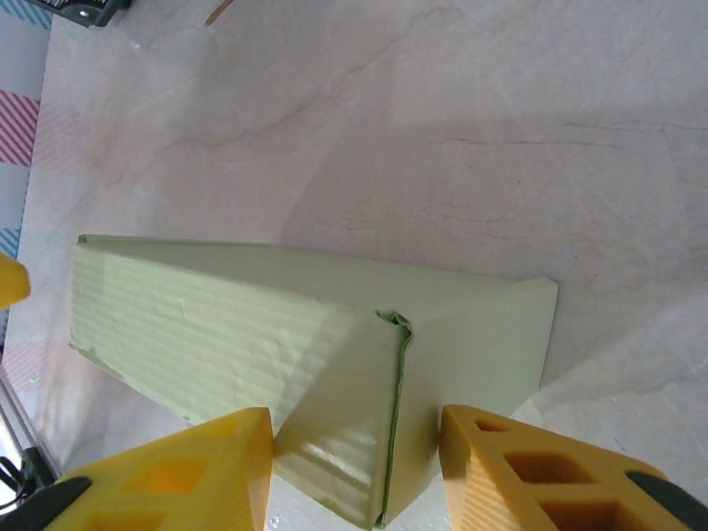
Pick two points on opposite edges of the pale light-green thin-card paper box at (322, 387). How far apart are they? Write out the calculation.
True span ≈ 14.4 cm
Edges: (90, 360), (512, 410)
Apparent span = sqrt((512 - 90)^2 + (410 - 360)^2) = 425 px
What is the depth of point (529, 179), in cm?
16.2
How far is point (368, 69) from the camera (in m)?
0.211
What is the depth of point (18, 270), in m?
0.193
